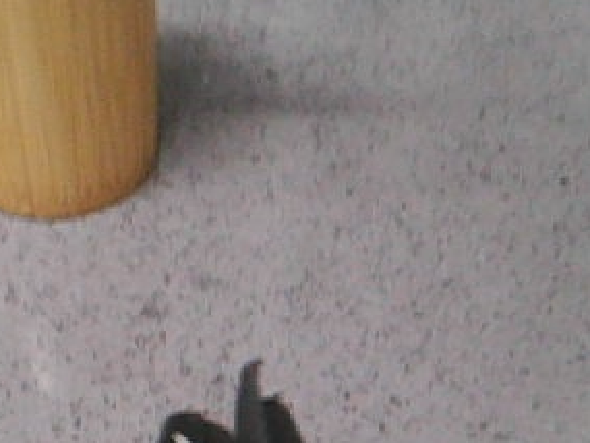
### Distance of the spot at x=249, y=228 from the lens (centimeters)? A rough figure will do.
~38 cm

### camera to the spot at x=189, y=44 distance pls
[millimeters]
~445 mm

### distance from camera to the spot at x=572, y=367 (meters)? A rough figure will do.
~0.35 m

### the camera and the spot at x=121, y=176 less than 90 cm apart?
yep

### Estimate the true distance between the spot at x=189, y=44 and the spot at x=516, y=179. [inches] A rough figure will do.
~6 in

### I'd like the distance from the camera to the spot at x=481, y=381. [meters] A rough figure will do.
~0.34 m

